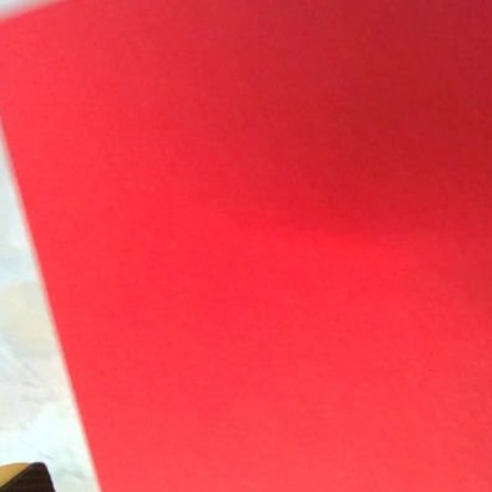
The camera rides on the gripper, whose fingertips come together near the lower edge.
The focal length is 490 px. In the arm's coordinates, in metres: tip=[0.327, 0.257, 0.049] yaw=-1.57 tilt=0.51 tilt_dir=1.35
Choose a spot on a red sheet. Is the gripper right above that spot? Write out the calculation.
Red sheet: at (361, 246)
Spot straight below the gripper: (362, 392)
Error right in the picture: about -0.002 m
Error up in the picture: about 0.038 m
Picture right, in the arm's axes = (cos(yaw), sin(yaw)) = (cos(-1.57), sin(-1.57)) = (0.001, -1.000)
Picture up, in the arm's axes = (-sin(yaw), cos(yaw)) = (1.000, 0.001)
Move = error right * picture right + error up * picture up = -0.002 * (0.001, -1.000) + 0.038 * (1.000, 0.001) = (0.038, 0.002) m
Target = tip + move = (0.327, 0.257) + (0.038, 0.002) = (0.365, 0.259) m
Length of the move = sqrt(0.038^2 + 0.002^2) = 0.038 m
Lined up (within 0.02 m)? 0.038 >= 0.02, so no
